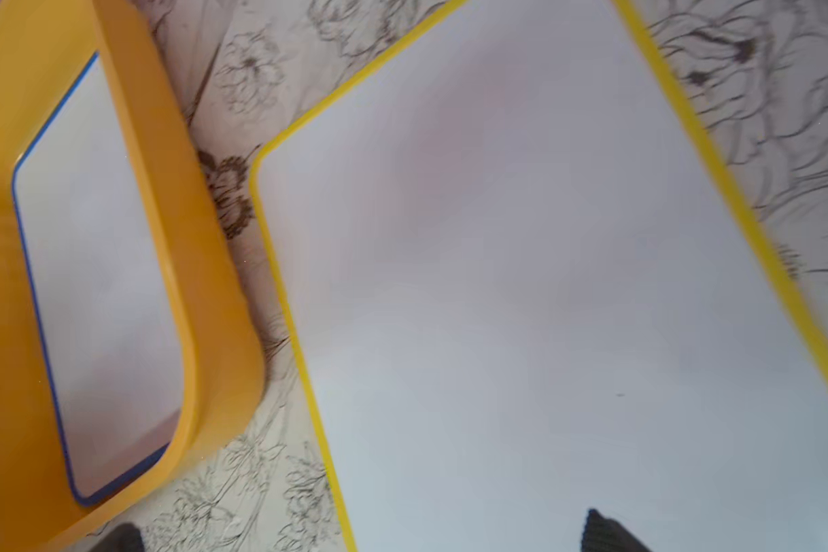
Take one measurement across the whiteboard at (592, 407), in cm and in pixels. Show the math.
True size ≈ 20.9 cm
Opposite edges: (353, 541), (780, 304)
Apparent size = √((780 − 353)² + (541 − 304)²) = 488 px
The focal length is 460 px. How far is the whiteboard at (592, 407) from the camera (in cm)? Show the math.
Depth = focal length × true size / apparent size = 460 × 20.9 / 488 = 19.7 cm
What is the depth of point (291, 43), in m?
0.289
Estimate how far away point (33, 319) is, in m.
0.395
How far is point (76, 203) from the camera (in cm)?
37.9
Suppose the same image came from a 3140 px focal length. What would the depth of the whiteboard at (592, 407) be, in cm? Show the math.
Depth = focal length × true size / apparent size = 3140 × 20.9 / 488 = 134.5 cm
